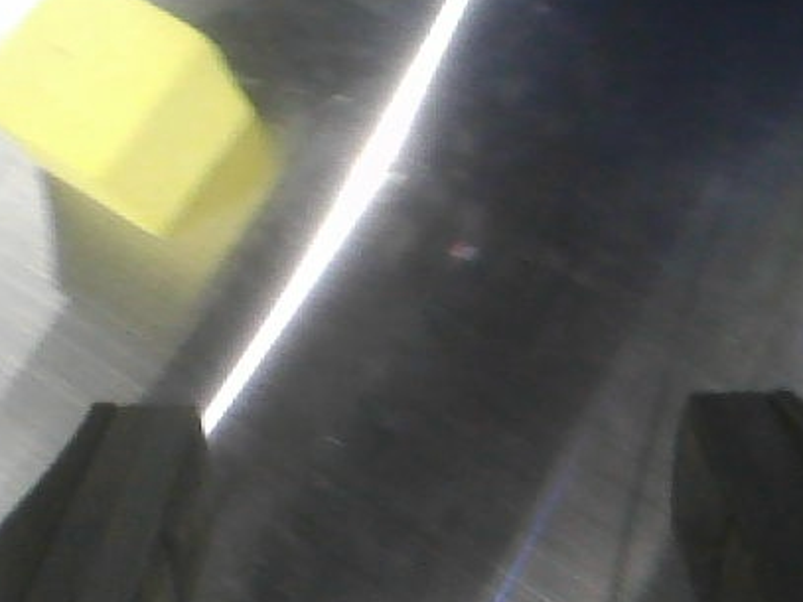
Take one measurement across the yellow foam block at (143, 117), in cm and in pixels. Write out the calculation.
Physical size ≈ 8.1 cm
Opposite edges: (23, 20), (210, 172)
Apparent size = √((210 − 23)² + (172 − 20)²) = 241 px
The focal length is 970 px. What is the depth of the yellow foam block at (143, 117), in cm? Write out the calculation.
Depth = focal length × physical size ÷ apparent size = 970 × 8.1 ÷ 241 = 32.6 cm
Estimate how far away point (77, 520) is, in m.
0.089
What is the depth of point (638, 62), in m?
0.389
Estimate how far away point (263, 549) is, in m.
0.316
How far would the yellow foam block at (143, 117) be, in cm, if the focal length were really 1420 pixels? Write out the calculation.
Depth = focal length × physical size ÷ apparent size = 1420 × 8.1 ÷ 241 = 47.7 cm
